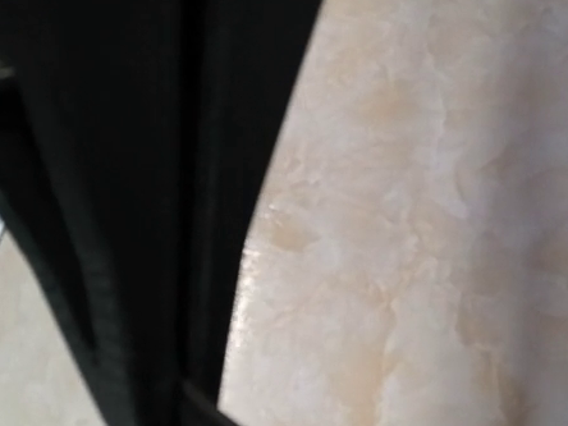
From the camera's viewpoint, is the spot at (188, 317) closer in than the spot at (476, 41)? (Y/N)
Y.
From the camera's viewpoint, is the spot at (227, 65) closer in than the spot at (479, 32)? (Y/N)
Y.
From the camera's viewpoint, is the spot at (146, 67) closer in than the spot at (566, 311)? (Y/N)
Y.
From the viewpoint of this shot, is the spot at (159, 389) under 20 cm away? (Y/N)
Y.
